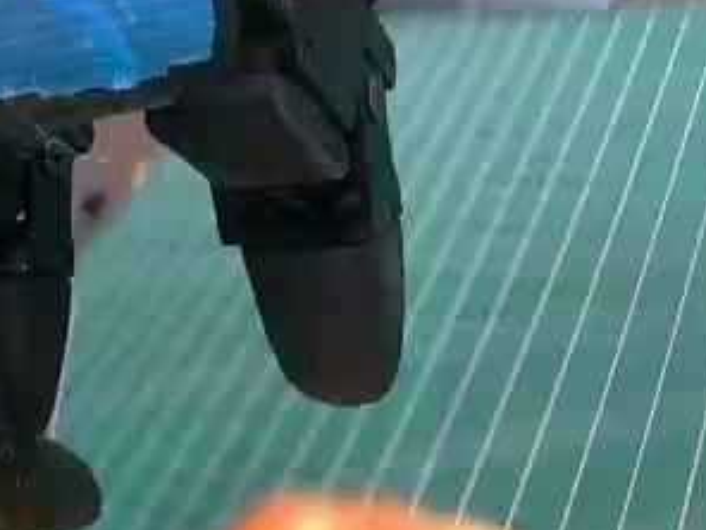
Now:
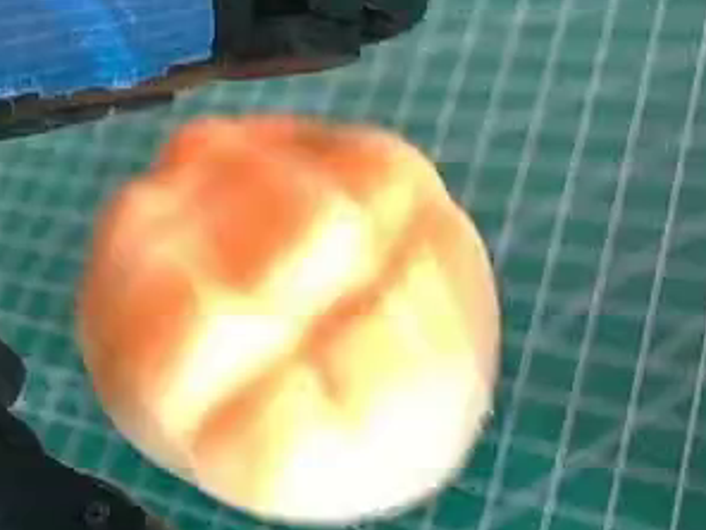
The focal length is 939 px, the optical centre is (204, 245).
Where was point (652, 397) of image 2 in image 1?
out of view
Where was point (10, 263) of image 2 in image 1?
out of view
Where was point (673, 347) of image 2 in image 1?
out of view
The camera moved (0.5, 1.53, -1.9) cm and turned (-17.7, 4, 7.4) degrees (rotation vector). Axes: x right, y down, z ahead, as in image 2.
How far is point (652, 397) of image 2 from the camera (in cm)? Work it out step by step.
In image 1: out of view, so can't triangulate
Estimated depth ≈ 16.4 cm
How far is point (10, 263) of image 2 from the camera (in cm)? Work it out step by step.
In image 1: out of view, so can't triangulate
Estimated depth ≈ 23.9 cm
